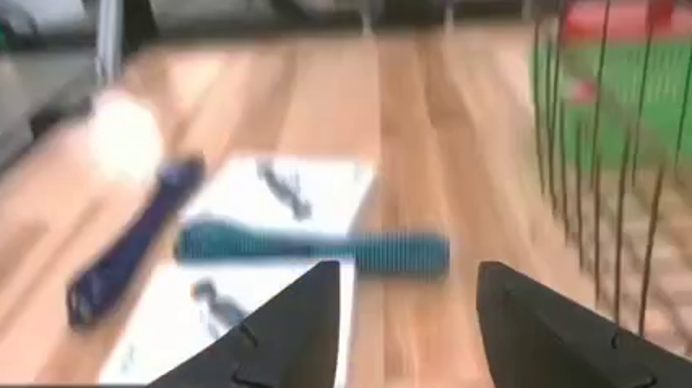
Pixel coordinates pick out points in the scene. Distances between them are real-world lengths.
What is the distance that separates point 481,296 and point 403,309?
179mm

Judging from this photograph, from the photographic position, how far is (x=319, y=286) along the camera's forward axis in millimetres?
91

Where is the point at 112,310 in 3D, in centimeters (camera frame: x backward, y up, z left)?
(-29.4, -6.5, 12.9)

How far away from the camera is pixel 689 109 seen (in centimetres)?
34.9

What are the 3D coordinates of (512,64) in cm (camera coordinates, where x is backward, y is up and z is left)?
(-54.3, 13.6, -17.4)

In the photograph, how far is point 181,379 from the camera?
6.1cm

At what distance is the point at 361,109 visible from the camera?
480 mm

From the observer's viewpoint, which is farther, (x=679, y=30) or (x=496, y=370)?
(x=679, y=30)

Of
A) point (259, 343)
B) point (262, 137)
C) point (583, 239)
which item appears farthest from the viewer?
point (262, 137)

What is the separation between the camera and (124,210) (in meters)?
0.38

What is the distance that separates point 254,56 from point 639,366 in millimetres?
617

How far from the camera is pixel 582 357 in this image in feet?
0.21

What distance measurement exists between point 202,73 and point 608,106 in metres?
0.42

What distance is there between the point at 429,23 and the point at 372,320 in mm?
515

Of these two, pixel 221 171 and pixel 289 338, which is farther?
pixel 221 171

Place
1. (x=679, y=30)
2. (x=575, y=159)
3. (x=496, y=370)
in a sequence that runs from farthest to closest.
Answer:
1. (x=679, y=30)
2. (x=575, y=159)
3. (x=496, y=370)

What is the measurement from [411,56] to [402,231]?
316mm

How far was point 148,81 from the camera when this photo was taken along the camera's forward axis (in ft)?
1.93

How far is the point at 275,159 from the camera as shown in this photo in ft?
1.38

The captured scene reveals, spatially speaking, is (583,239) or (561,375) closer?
(561,375)

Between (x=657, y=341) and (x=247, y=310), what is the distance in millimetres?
198

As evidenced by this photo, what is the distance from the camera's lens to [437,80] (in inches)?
20.57

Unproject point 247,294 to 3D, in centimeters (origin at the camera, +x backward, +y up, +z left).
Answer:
(-27.6, -5.2, 5.1)
